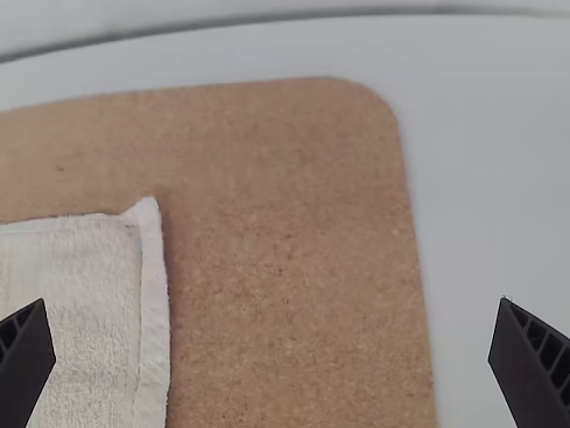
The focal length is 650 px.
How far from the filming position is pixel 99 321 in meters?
0.282

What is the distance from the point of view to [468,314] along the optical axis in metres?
0.272

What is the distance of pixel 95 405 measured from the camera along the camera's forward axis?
259 millimetres

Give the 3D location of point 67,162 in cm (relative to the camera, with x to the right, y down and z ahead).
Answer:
(-12.1, -2.9, 33.8)

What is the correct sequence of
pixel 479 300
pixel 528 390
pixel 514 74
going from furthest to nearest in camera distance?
pixel 514 74
pixel 479 300
pixel 528 390

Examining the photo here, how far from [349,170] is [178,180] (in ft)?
0.280

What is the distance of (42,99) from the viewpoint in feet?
1.225

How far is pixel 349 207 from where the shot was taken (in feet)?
1.002

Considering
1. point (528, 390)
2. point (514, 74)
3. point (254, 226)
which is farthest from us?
point (514, 74)

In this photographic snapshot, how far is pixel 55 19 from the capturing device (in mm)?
695

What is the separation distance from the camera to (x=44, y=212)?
32.0 centimetres

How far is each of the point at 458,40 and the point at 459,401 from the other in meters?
0.225

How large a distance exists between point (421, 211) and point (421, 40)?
0.129 m

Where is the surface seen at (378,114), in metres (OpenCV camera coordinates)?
(0.049, -0.053, 0.336)

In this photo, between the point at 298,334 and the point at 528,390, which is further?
the point at 298,334

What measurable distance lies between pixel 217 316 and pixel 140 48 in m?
0.200

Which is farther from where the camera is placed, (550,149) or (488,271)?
(550,149)

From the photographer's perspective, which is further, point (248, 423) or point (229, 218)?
point (229, 218)

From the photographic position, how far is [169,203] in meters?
0.315

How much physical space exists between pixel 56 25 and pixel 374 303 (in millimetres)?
594

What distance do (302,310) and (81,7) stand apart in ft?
1.825

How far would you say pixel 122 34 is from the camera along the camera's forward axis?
2.374 ft

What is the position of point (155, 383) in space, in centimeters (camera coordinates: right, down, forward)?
(-5.5, 7.2, 26.3)
